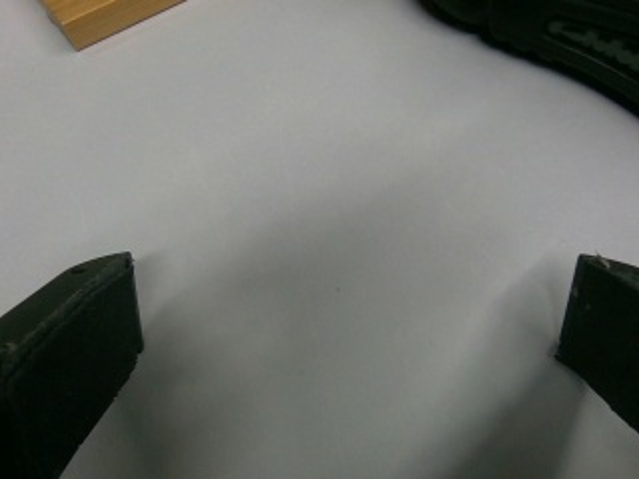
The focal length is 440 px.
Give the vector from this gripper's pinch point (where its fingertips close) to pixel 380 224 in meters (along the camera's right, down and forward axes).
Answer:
(0.009, -0.012, 0.004)

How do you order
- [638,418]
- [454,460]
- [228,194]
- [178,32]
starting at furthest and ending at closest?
[178,32] > [228,194] > [454,460] > [638,418]

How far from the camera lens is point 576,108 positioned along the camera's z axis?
0.135m

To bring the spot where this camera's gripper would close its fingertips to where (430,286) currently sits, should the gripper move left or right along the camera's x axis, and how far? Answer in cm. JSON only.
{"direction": "right", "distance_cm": 2.1}

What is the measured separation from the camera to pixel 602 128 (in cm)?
13.2

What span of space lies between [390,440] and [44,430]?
0.221ft

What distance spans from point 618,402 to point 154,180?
11.8 centimetres

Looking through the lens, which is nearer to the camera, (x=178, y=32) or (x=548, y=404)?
(x=548, y=404)

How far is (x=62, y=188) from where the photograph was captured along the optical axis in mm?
120

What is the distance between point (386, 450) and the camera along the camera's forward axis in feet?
0.312

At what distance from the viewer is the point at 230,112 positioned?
13.2cm

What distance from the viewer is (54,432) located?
63 mm

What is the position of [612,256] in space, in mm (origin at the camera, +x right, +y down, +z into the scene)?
(77, 5, 115)

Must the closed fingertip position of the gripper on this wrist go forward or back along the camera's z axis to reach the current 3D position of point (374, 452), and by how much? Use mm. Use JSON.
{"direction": "back", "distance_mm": 19}

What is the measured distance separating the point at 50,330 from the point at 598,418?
100mm

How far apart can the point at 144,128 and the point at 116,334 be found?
7.3 cm

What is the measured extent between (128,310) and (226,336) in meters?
0.027

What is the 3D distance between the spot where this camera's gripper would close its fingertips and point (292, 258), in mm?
15

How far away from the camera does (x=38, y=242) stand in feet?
0.371

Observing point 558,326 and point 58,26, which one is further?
point 58,26

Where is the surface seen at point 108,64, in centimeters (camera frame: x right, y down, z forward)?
(-6.9, -5.7, 14.0)

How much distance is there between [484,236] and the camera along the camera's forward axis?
117 mm

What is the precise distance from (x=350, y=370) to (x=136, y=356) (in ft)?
0.160

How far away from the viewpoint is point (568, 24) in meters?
0.130

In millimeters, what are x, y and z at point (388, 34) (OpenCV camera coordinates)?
(23, -70, 147)

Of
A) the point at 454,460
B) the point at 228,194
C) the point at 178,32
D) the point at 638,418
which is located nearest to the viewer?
the point at 638,418

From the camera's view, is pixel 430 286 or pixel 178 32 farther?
pixel 178 32
